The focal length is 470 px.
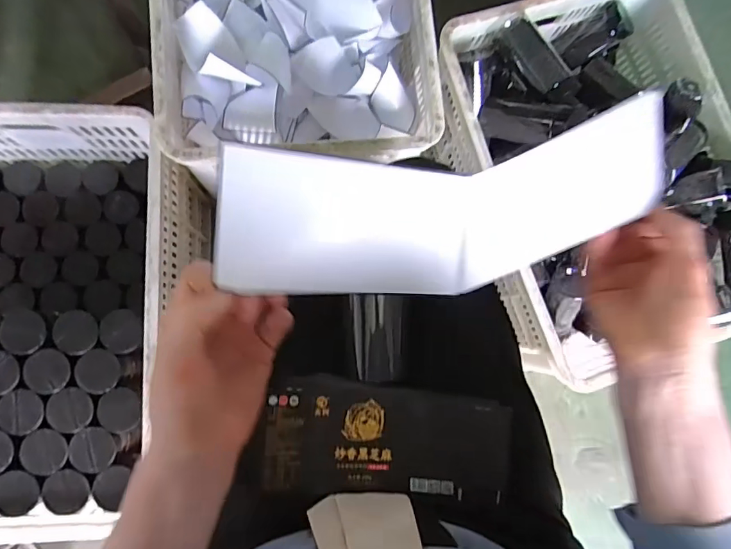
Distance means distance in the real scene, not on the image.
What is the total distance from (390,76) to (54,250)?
65.1 centimetres

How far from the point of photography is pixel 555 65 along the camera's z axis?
72.2 centimetres

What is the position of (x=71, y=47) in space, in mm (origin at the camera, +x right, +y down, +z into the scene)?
(-663, -510, 1040)

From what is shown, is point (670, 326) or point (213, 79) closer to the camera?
point (670, 326)

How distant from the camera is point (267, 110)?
0.724 m

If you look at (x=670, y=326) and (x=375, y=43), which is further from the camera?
(x=375, y=43)

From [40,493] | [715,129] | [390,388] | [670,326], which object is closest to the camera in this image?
[670,326]

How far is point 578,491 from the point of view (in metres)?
1.011

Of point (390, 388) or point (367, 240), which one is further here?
point (390, 388)

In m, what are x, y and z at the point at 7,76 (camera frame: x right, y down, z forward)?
(-0.769, -0.426, 0.989)

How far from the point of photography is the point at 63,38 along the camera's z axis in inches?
40.41

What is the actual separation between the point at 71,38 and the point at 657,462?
129.5 cm

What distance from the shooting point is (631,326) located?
0.338m

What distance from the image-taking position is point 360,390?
43.9 cm

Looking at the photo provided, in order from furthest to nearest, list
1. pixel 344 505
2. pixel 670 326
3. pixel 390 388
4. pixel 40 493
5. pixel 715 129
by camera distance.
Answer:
pixel 715 129
pixel 40 493
pixel 390 388
pixel 344 505
pixel 670 326

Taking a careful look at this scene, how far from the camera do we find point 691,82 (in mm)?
754

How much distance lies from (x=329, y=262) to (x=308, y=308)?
28.5cm

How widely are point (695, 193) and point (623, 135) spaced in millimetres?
517

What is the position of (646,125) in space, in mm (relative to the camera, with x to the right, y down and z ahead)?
(190, -101, 319)

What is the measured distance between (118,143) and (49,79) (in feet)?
1.202

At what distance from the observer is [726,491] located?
0.320 metres

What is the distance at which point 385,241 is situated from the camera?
1.068ft

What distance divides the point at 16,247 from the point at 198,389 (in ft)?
2.438
